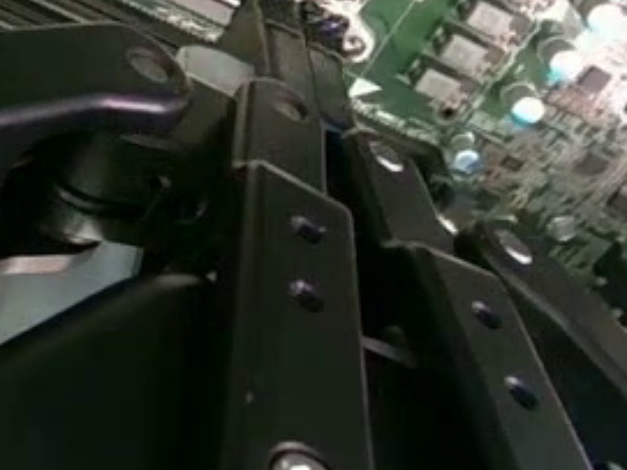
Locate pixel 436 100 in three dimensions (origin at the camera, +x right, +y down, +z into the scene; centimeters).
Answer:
(3.1, -3.4, 23.6)

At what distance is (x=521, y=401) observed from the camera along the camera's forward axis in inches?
3.55

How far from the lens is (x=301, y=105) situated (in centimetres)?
12.3

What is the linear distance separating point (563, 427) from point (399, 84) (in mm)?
155

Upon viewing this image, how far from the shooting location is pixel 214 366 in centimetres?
7.6

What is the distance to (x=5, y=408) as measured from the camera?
0.067 metres

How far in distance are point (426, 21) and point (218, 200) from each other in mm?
133

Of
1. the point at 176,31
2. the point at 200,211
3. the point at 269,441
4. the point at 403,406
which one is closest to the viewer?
the point at 269,441

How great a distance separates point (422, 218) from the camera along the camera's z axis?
0.384 feet

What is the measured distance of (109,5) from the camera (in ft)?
0.684

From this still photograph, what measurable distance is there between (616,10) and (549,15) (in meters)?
0.015

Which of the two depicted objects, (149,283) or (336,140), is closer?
(149,283)

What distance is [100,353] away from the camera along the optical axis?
76 mm

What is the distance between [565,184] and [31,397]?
0.209m

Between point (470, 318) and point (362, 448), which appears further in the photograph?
point (470, 318)

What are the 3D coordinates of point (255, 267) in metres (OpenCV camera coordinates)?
(-0.005, 0.003, 0.084)

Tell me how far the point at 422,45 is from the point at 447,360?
5.82 inches

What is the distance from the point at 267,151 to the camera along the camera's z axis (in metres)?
0.106

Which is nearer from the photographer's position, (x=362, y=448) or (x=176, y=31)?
(x=362, y=448)

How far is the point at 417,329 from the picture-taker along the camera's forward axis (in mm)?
97

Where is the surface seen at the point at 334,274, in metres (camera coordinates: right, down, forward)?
(0.002, 0.004, 0.090)

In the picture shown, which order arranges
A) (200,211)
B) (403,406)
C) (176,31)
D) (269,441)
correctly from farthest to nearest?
(176,31), (200,211), (403,406), (269,441)

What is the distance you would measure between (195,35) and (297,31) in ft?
0.261
